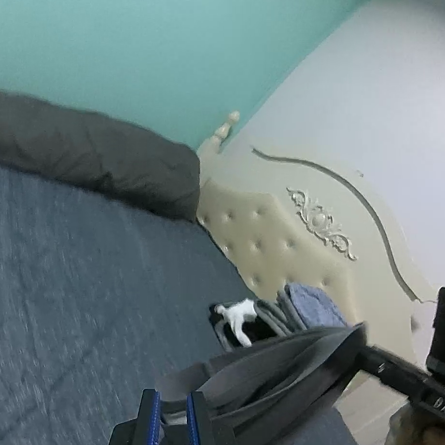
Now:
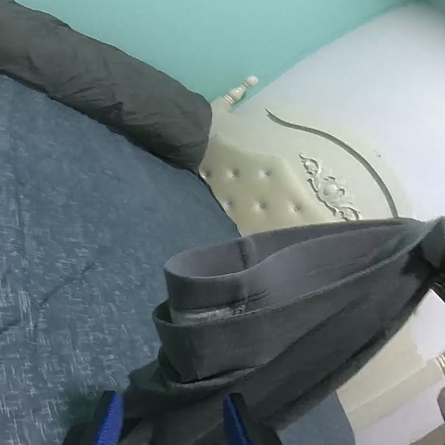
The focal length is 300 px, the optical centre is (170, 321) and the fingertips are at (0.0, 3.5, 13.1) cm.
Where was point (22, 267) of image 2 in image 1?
[34, 366]
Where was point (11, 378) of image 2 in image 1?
out of view
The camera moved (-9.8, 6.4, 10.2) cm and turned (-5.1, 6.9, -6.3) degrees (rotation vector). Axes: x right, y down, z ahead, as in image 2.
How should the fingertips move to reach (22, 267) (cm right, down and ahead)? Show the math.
In image 1: (34, 366)
Lens distortion: too large to triangulate
Depth by eye: about 29.3 cm
Right of the camera: about -15.9 cm
Down from the camera: about -5.8 cm
Offset = (right, down, depth) - fingertips = (-15.9, -5.8, 29.3) - (0.0, 3.5, 13.1) = (-15.9, -9.3, 16.2) cm
Between the fingers? no
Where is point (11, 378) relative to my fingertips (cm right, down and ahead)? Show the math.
In image 1: out of view, so can't triangulate
Depth by eye: about 22.2 cm
Right of the camera: about -13.3 cm
Down from the camera: about 4.8 cm
Offset = (right, down, depth) - fingertips = (-13.3, 4.8, 22.2) - (0.0, 3.5, 13.1) = (-13.3, 1.3, 9.1) cm
Between the fingers? no
